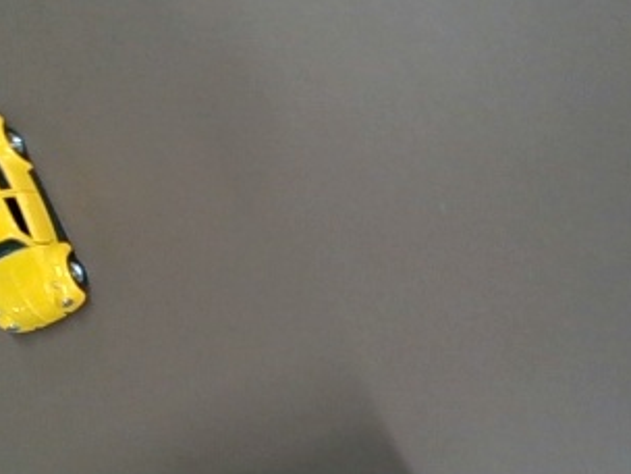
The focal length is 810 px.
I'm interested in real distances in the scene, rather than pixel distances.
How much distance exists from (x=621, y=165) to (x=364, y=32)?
13.0cm

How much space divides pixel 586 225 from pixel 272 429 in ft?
0.572

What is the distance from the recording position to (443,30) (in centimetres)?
37.1

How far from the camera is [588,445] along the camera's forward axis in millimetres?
369

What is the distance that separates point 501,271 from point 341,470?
0.122m

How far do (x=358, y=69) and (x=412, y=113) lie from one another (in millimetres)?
32

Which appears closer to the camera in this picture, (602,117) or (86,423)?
(602,117)

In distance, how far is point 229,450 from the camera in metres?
0.387

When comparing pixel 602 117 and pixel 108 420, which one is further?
pixel 108 420

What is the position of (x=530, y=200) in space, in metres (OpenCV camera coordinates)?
(0.097, -0.016, 0.369)

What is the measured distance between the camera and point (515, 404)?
1.220ft

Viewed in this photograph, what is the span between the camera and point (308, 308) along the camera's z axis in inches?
14.99

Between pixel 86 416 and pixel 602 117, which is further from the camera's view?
pixel 86 416

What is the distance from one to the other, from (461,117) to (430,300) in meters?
0.084

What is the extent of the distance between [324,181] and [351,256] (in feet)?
0.121

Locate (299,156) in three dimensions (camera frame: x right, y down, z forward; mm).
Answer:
(-7, -36, 379)

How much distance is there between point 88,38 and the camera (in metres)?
0.389

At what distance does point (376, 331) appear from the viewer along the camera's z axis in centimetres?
37.8

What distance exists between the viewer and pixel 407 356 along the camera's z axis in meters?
0.376

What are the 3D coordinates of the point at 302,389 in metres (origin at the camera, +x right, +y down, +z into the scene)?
(-0.007, 0.074, 0.382)

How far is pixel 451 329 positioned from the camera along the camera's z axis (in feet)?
1.227
